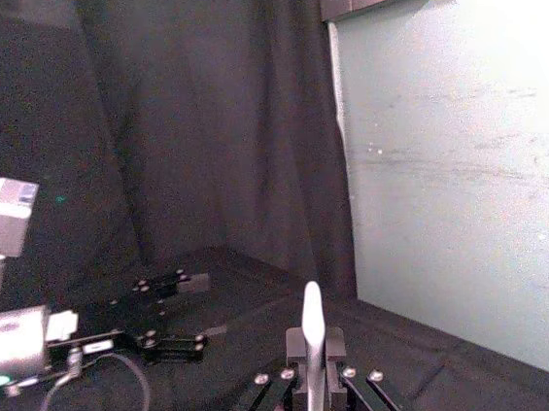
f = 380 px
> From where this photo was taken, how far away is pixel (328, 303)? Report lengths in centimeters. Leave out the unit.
57.9
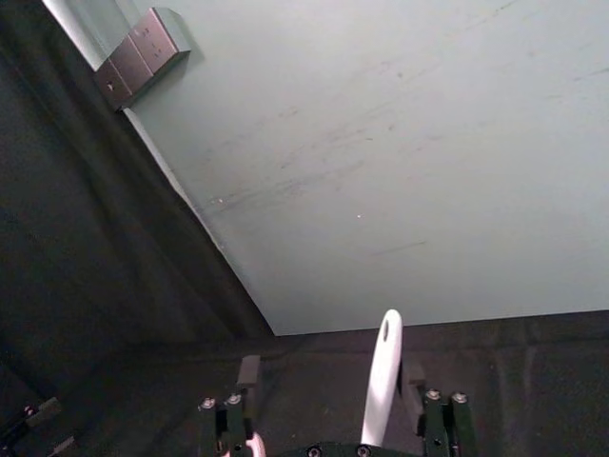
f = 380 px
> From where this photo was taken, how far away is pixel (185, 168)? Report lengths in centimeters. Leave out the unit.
90.9
